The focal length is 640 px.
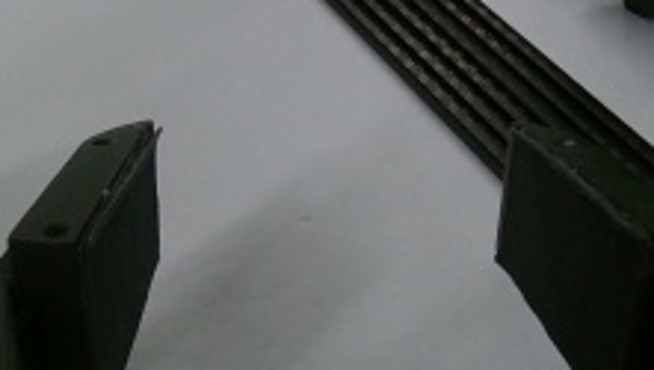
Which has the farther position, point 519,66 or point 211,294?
point 519,66

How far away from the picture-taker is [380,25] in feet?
0.521

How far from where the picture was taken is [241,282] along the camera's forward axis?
130mm

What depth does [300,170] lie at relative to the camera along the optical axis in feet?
0.466

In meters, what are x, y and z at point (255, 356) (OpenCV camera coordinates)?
(-0.014, 0.033, 0.125)

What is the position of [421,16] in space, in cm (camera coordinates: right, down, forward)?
(2.4, -4.3, 16.2)

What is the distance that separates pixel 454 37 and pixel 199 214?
0.249 ft

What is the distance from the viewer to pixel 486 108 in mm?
153

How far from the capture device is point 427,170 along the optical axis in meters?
0.147

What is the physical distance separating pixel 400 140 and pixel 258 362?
59mm

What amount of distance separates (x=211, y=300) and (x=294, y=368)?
2.1cm

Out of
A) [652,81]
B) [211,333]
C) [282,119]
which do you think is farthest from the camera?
[652,81]

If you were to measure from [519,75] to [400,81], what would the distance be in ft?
0.094

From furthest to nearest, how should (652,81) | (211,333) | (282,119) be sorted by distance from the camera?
(652,81), (282,119), (211,333)

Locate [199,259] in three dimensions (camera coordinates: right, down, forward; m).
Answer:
(-0.026, 0.015, 0.130)

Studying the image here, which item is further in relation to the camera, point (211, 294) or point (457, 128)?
point (457, 128)

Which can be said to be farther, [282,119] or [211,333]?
[282,119]

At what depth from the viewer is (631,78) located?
6.61 inches

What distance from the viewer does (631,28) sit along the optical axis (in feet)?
0.575

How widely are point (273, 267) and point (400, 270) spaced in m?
0.027

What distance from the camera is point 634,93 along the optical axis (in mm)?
166

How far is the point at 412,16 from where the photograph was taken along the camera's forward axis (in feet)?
0.524
